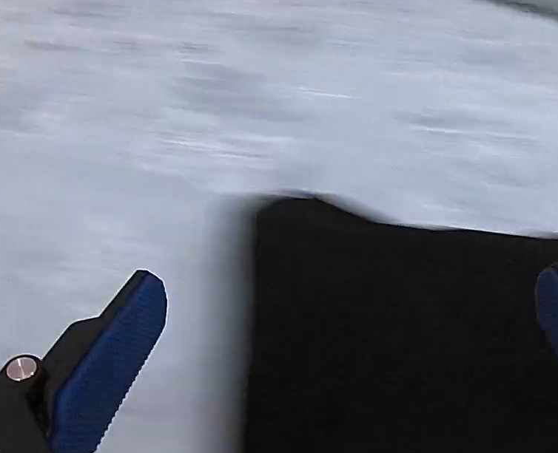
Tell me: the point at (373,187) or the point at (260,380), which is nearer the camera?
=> the point at (260,380)
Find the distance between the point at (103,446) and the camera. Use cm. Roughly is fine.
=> approximately 23 cm
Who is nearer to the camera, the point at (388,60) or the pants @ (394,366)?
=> the pants @ (394,366)
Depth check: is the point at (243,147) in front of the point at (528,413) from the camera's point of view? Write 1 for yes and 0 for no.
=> 0
